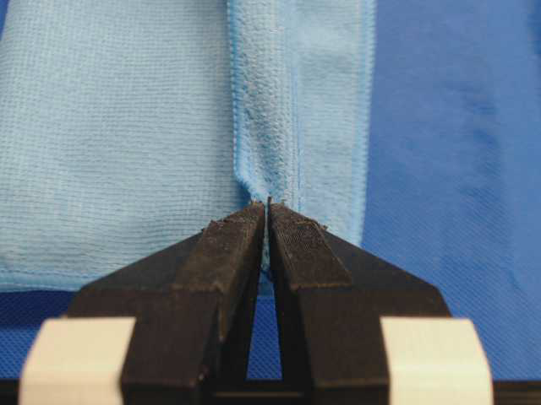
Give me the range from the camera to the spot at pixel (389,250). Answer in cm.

18.4 cm

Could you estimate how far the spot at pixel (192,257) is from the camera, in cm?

10.8 cm

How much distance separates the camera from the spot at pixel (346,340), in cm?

7.5 cm

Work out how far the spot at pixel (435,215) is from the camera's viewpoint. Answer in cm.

18.7 cm

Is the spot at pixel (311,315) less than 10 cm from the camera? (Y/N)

Y

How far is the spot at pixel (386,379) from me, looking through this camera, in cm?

6.8 cm

